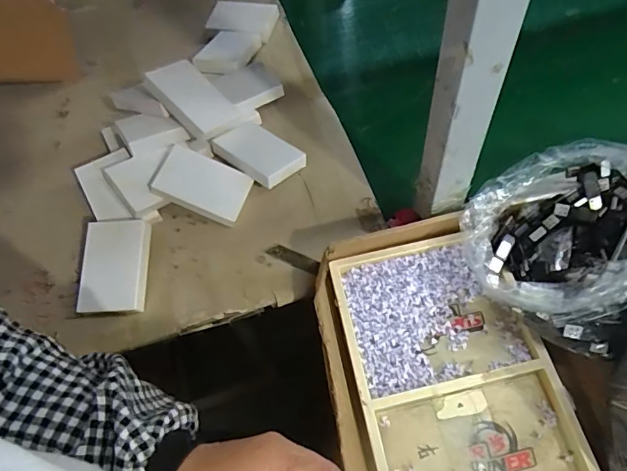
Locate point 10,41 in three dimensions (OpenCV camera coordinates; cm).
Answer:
(-48.3, -30.9, 76.5)

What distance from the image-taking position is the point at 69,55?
0.784m

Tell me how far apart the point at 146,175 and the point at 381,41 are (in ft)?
1.480

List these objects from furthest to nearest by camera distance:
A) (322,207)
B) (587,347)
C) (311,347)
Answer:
(311,347) > (322,207) > (587,347)

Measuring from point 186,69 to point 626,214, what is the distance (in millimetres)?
576

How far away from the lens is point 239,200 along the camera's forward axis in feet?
2.056

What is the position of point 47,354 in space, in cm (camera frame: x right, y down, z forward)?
(-18.8, 8.5, 33.8)

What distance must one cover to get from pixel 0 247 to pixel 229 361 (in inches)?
15.12

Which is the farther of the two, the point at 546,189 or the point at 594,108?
the point at 594,108

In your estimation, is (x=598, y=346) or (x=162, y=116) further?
(x=162, y=116)

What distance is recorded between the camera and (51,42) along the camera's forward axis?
76.4 centimetres

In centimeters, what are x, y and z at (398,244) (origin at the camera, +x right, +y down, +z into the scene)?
(10.0, 1.1, 53.2)

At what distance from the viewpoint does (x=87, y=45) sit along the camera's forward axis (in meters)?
0.867

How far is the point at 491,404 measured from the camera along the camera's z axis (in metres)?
0.461

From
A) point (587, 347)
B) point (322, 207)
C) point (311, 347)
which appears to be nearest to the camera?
point (587, 347)

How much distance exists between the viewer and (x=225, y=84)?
703 mm

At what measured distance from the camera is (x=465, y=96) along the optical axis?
37.0 cm

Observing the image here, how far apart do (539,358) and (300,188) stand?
0.358m

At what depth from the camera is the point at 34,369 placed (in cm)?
32.3

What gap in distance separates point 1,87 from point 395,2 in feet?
2.304

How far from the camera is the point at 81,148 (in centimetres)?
69.6

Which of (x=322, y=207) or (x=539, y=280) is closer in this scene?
(x=539, y=280)

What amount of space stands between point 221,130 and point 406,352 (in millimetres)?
391
